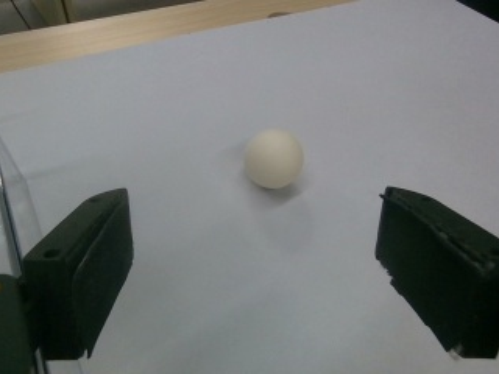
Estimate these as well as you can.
Is the breadth of the ball at <272, 158> smaller than 3.6 inches?
Yep.
How far into the scene is the ball at <272, 158>, counting from the camera?
8.4 inches.
